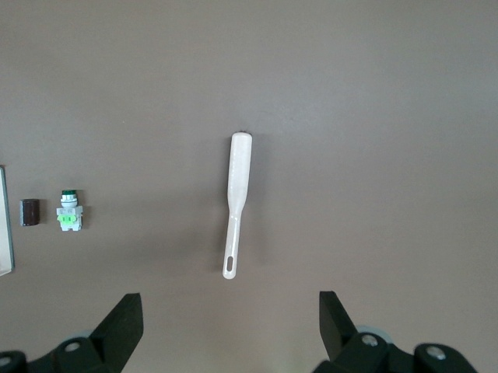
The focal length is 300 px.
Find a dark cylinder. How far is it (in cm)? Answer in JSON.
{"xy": [29, 206], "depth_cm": 59.5}
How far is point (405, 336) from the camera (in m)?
0.681
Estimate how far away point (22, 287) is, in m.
0.643
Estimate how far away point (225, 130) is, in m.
0.607
